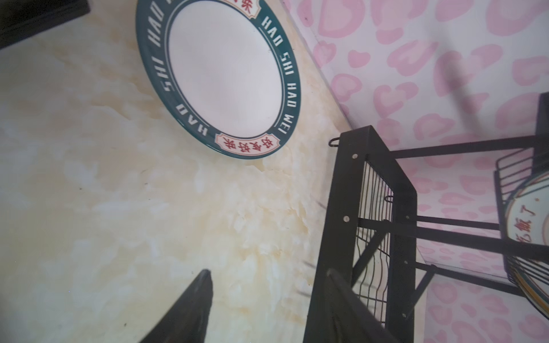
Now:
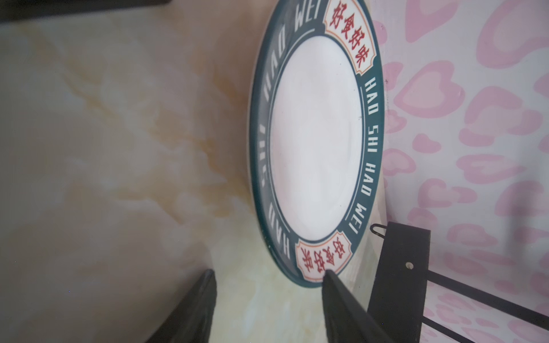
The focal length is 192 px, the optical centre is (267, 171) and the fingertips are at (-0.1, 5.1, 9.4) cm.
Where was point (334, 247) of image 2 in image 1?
[262, 142]
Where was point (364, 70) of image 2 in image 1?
[255, 14]
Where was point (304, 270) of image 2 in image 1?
[223, 146]
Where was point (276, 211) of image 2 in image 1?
[190, 112]
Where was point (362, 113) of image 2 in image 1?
[270, 46]
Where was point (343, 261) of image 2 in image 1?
[270, 149]
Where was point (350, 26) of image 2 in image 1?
out of view
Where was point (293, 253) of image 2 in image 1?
[212, 136]
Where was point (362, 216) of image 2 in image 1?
[290, 122]
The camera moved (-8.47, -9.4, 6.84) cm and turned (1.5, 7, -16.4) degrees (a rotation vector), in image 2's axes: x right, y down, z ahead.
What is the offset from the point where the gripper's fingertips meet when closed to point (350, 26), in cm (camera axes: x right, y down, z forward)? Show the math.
In image 1: out of view, so can't triangulate
Depth ≈ 15.0 cm
Right of the camera ≈ 6.6 cm
Down from the camera ≈ -10.7 cm
From the fingertips = (right, down, depth) - fingertips = (6.6, -10.7, 15.0) - (-0.1, 5.1, 9.4) = (6.7, -15.8, 5.6) cm
Between the fingers? no
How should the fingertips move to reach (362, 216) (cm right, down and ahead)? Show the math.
In image 1: (290, 122)
Lens distortion: small, but non-square pixels can throw off triangulation
Depth ≈ 20.5 cm
Right of the camera ≈ 10.1 cm
Down from the camera ≈ 4.5 cm
From the fingertips = (right, down, depth) - fingertips = (10.1, 4.5, 20.5) - (-0.1, 5.1, 9.4) = (10.2, -0.6, 11.1) cm
Between the fingers? no
